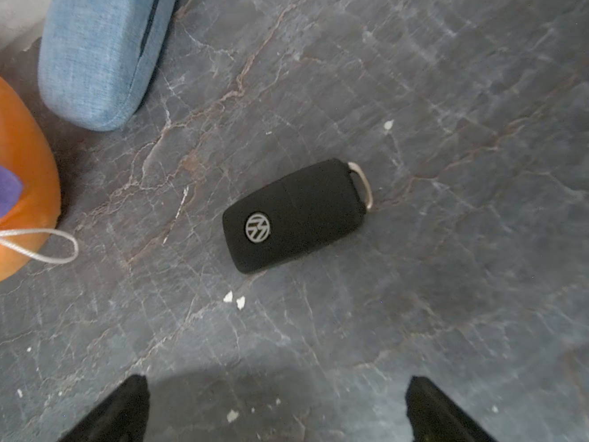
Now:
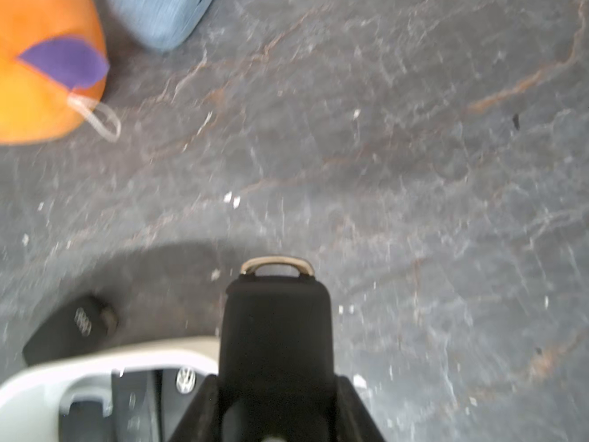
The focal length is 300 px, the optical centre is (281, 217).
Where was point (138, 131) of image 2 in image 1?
[111, 233]
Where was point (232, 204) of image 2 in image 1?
[236, 307]
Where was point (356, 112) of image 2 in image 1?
[388, 124]
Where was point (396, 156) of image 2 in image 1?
[475, 173]
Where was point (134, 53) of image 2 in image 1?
[92, 141]
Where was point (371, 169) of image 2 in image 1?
[436, 205]
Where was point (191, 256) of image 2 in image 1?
[197, 391]
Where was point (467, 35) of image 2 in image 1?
out of view
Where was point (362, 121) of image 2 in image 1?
[400, 134]
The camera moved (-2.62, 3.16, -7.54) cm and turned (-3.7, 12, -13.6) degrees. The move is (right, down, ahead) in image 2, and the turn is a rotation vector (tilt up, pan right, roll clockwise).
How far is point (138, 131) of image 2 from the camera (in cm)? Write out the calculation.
Match in image 1: (111, 233)
Lens distortion: small
Corrected for the turn = (111, 233) rotated by (3.7, -12, 13.6) degrees = (19, 159)
Disparity in x = 19 - 138 = -119 px
Pixels from centre = 19 - 281 = -262 px
Depth = (focal length × move right - pixels from centre × move ahead) / disparity = (300 × (-2.62) - (-262) × (-7.54)) / (-119) = (-786 - 1975.48) / (-119) = -2761.48 / (-119) = 23.2 cm
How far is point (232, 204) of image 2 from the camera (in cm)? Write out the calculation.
Match in image 1: (236, 307)
Lens distortion: small, but non-square pixels can throw off triangulation
Depth by eye ≈ 22.1 cm
